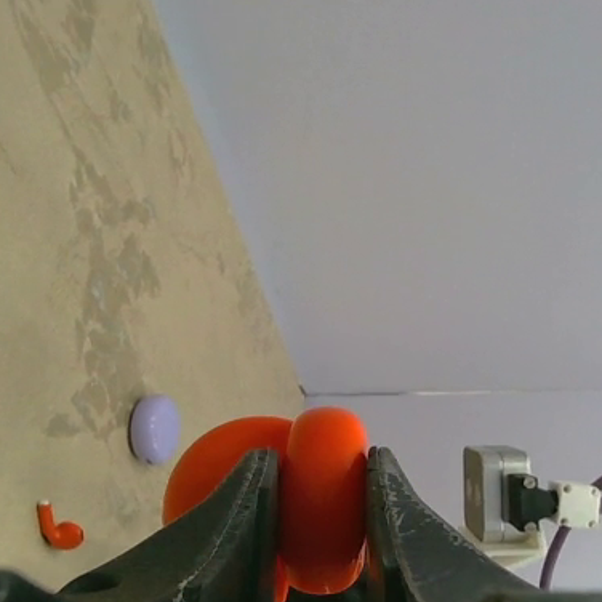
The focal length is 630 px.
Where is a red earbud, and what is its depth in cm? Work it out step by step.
Pixel: (64, 535)
Endpoints: (37, 514), (77, 546)
Apparent size = sqrt((77 - 37)^2 + (546 - 514)^2) = 51 px
Actual size: about 2.7 cm
Depth = focal length * actual size / apparent size = 630 * 2.7 / 51 = 33.4 cm
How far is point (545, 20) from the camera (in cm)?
50.9
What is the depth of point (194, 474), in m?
0.159
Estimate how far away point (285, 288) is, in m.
0.807
